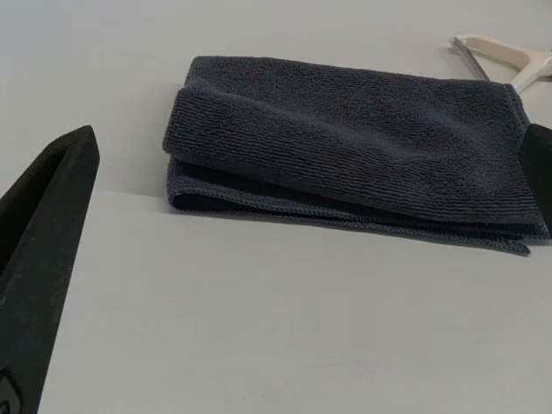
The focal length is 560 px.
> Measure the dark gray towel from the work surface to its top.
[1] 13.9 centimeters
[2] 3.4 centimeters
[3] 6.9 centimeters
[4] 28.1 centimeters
[2] 3.4 centimeters
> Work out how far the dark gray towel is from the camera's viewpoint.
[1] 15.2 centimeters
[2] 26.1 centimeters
[2] 26.1 centimeters
